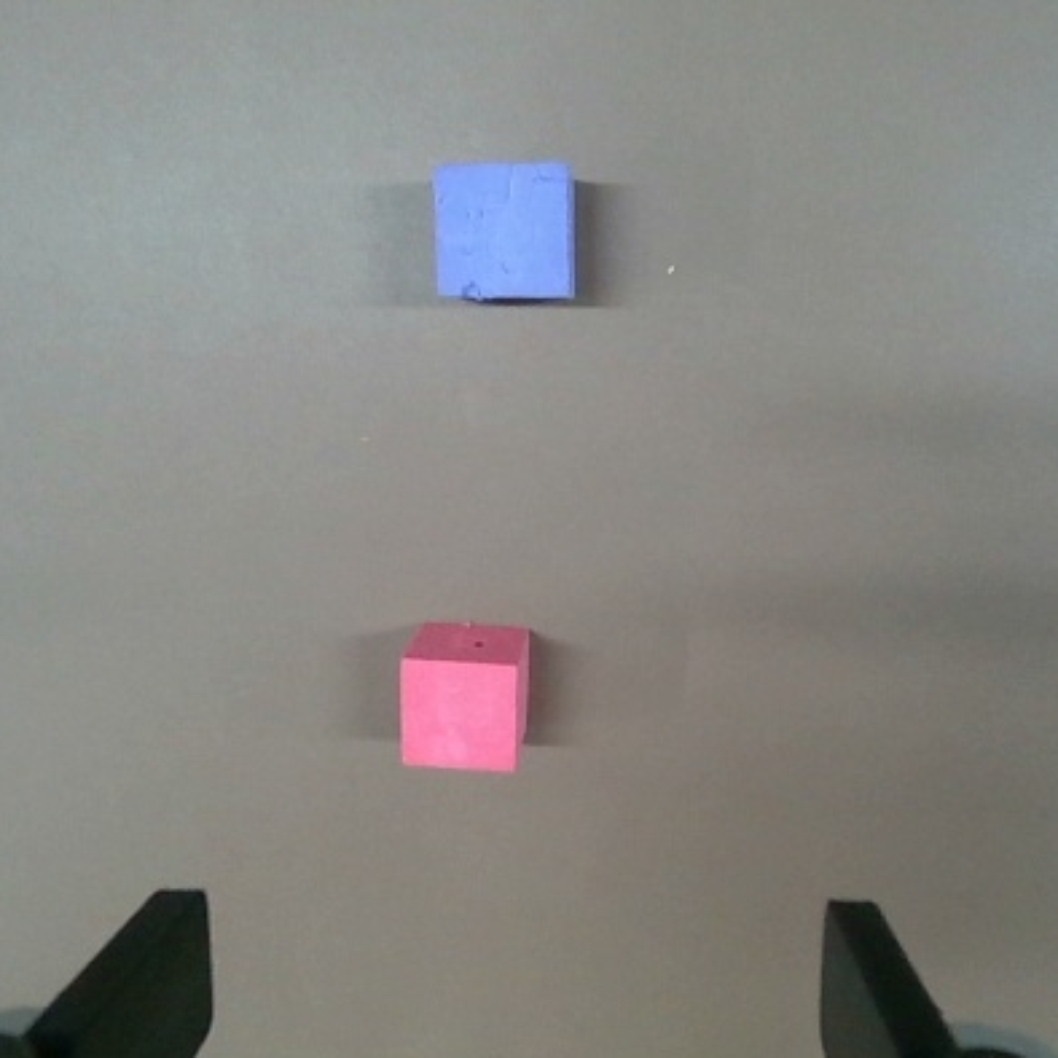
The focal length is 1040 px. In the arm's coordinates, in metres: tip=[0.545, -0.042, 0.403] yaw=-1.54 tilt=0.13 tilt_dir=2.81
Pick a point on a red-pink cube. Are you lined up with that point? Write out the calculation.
Red-pink cube: pixel (463, 672)
Going straight down, the gripper lands at: (597, 525)
Gap right in the picture ~ -0.067 m
Gap up in the picture ~ -0.065 m
Picture right, in the arm's axes = (cos(yaw), sin(yaw)) = (cos(-1.54), sin(-1.54)) = (0.031, -1.000)
Picture up, in the arm's axes = (-sin(yaw), cos(yaw)) = (1.000, 0.031)
Move = gap right * picture right + gap up * picture up = -0.067 * (0.031, -1.000) + (-0.065) * (1.000, 0.031) = (-0.067, 0.065) m
Goal = tip + move = (0.545, -0.042) + (-0.067, 0.065) = (0.478, 0.023) m
Distance to move = sqrt((-0.067)**2 + 0.065**2) = 0.093 m
Lined up (within 0.02 m)? 0.093 >= 0.02, so no
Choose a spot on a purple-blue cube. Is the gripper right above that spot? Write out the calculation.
Purple-blue cube: pixel (506, 216)
Going straight down, the gripper lands at: (597, 525)
Gap right in the picture ~ -0.036 m
Gap up in the picture ~ 0.154 m
Picture right, in the arm's axes = (cos(yaw), sin(yaw)) = (cos(-1.54), sin(-1.54)) = (0.031, -1.000)
Picture up, in the arm's axes = (-sin(yaw), cos(yaw)) = (1.000, 0.031)
Move = gap right * picture right + gap up * picture up = -0.036 * (0.031, -1.000) + 0.154 * (1.000, 0.031) = (0.153, 0.041) m
Goal = tip + move = (0.545, -0.042) + (0.153, 0.041) = (0.698, -0.001) m
Distance to move = sqrt(0.153**2 + 0.041**2) = 0.158 m
Lined up (within 0.02 m)? 0.158 >= 0.02, so no
